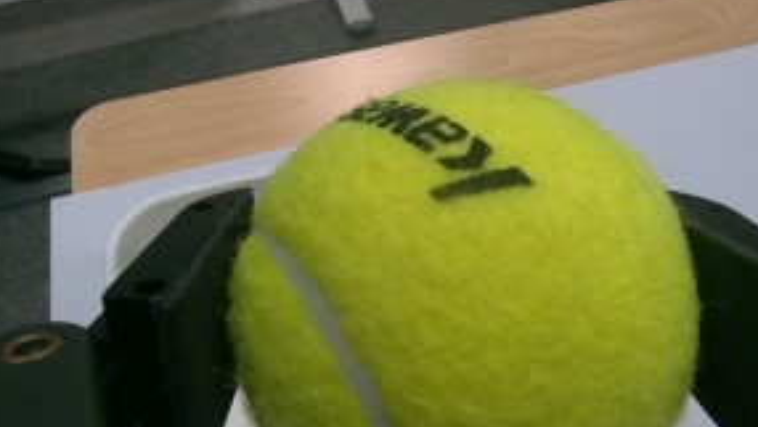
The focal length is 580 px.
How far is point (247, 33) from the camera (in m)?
1.515
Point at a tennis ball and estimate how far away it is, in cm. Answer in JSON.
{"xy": [462, 316], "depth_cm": 6.8}
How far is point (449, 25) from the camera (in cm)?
154.0
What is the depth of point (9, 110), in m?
1.359
